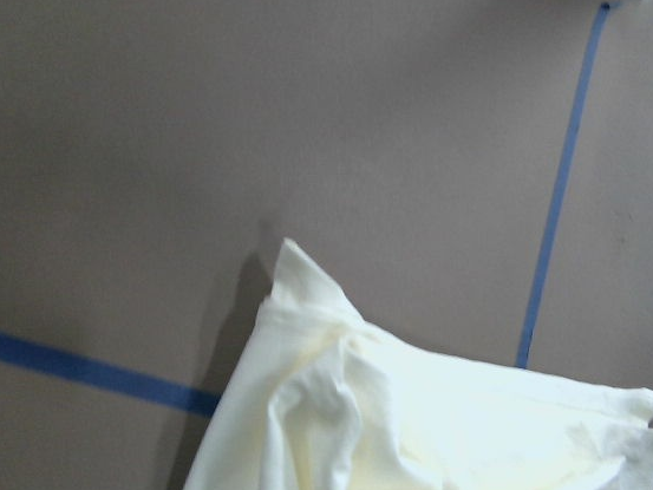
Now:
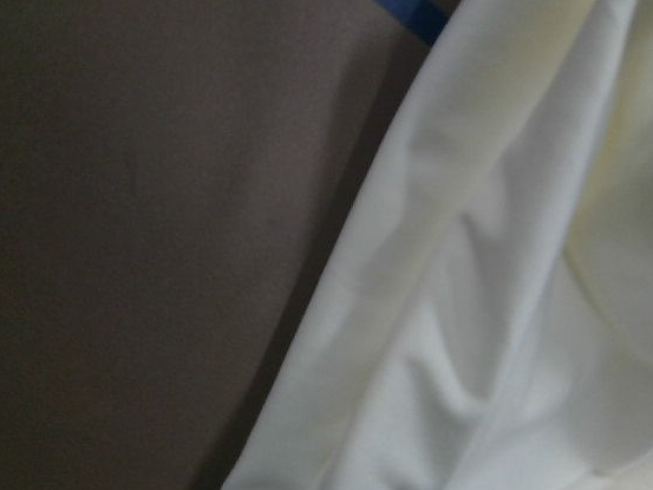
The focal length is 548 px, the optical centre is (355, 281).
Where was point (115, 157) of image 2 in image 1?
out of view
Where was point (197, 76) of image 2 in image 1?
out of view
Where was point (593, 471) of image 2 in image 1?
out of view
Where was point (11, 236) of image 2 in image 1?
out of view
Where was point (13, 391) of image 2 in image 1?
out of view
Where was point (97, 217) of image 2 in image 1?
out of view
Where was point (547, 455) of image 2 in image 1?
out of view
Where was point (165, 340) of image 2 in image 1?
out of view
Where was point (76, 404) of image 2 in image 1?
out of view
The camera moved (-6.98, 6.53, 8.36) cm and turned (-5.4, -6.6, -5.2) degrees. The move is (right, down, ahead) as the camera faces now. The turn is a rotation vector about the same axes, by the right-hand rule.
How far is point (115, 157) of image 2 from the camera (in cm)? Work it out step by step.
In image 1: out of view, so can't triangulate
Depth by eye: about 11.9 cm
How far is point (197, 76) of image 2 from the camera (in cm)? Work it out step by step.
In image 1: out of view, so can't triangulate
Depth by eye: about 12.5 cm
